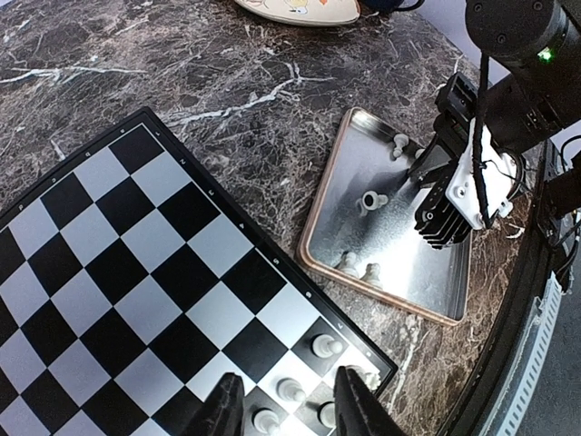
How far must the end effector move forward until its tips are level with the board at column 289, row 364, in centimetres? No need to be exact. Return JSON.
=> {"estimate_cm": 7}
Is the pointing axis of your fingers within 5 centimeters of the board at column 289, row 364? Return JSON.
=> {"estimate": false}
